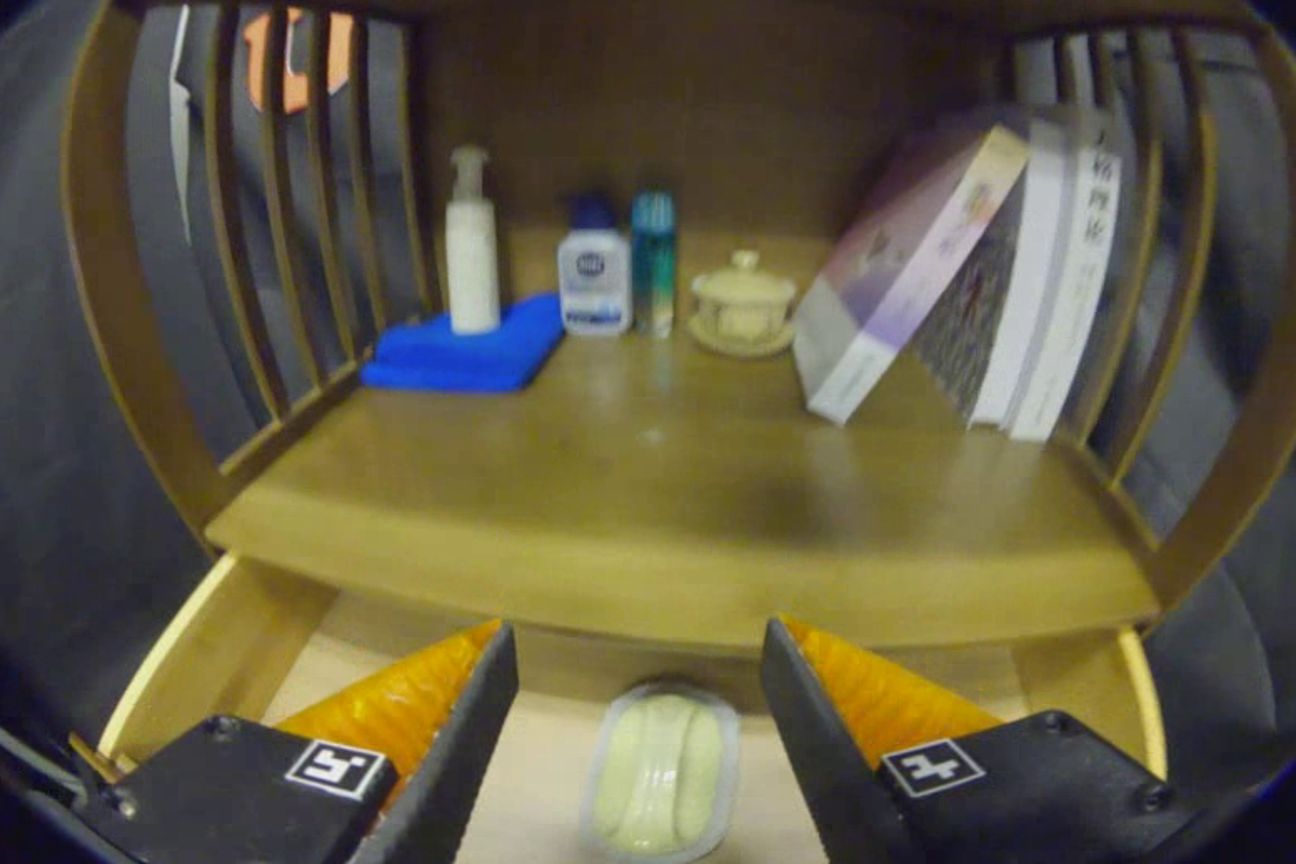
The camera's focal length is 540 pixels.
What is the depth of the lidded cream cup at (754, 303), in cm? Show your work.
Real size ~ 7.8 cm
Opposite edges: (692, 301), (792, 305)
Size in the image = sqrt((792 - 692)**2 + (305 - 301)**2) = 100 px
Distance from the camera = focal length * real size / size in the image = 540 * 7.8 / 100 = 42.1 cm
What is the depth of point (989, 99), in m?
0.310
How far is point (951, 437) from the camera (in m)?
0.314
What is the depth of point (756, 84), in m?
0.349
